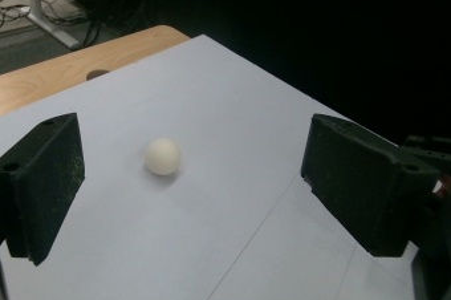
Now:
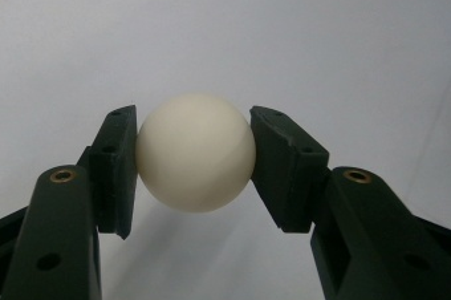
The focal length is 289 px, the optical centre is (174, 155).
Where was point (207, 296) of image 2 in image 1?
[179, 221]
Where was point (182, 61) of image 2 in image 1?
[174, 123]
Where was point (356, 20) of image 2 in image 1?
[271, 112]
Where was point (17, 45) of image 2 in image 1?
[91, 108]
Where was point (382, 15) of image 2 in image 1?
[287, 110]
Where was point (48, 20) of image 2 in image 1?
[106, 97]
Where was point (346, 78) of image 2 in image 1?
[261, 139]
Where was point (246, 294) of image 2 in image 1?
[197, 223]
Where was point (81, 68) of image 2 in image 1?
[123, 121]
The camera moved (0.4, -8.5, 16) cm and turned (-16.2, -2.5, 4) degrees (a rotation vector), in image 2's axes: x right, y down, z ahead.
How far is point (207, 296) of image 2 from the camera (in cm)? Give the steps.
Same point in image 1: (179, 221)
Lens distortion: small
Corrected for the turn = (179, 221) rotated by (16.2, 2.5, -4) degrees = (193, 137)
Shift in y = 137 - 296 = -159 px
Pixels from centre = 137 - 155 = -18 px
Depth = (focal length · move down - pixels from centre · move ahead) / shift = (289 · (-8.5) - (-18) · 16) / (-159) = (-2456.5 - (-288)) / (-159) = -2168.5 / (-159) = 13.6 cm
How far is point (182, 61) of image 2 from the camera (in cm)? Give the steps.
Same point in image 1: (174, 123)
Lens distortion: small
Corrected for the turn = (174, 123) rotated by (16.2, 2.5, -4) degrees = (182, 35)
Shift in y = 35 - 61 = -26 px
Pixels from centre = 35 - 155 = -120 px
Depth = (focal length · move down - pixels from centre · move ahead) / shift = (289 · (-8.5) - (-120) · 16) / (-26) = (-2456.5 - (-1920)) / (-26) = -536.5 / (-26) = 20.6 cm
